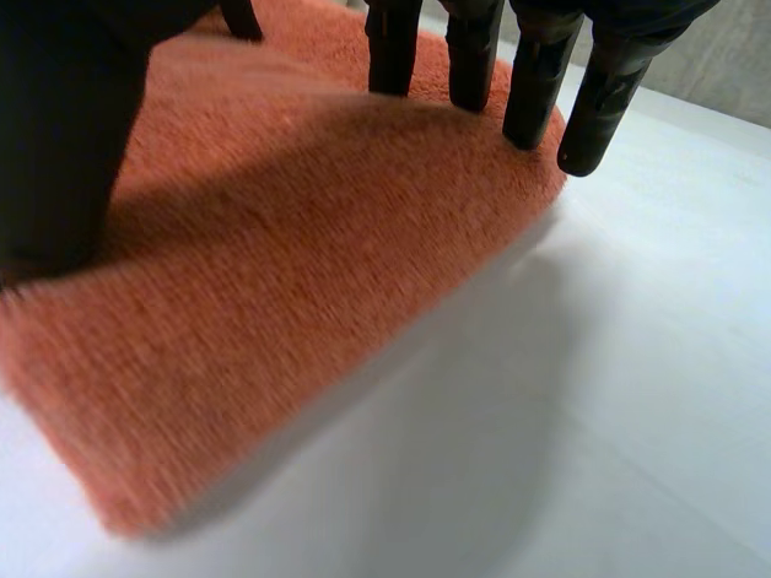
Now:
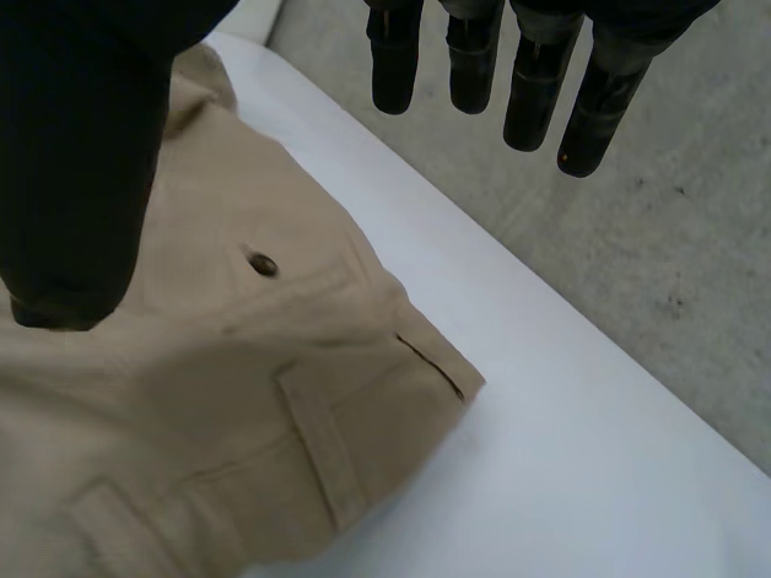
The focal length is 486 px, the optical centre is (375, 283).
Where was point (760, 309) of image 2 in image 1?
out of view
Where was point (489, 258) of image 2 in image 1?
[698, 117]
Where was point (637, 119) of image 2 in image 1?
out of view
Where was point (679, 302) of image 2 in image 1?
out of view
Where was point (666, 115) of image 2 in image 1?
out of view
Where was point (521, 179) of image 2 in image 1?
[706, 17]
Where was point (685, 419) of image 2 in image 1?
out of view
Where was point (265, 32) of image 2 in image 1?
out of view
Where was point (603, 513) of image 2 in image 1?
out of view
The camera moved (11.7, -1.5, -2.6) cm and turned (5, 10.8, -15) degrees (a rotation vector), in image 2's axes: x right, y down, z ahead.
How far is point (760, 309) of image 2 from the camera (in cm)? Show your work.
Same point in image 1: out of view, so can't triangulate
Depth by eye ≈ 46.5 cm
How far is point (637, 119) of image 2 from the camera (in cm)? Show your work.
Same point in image 1: out of view, so can't triangulate
Depth by eye ≈ 52.0 cm
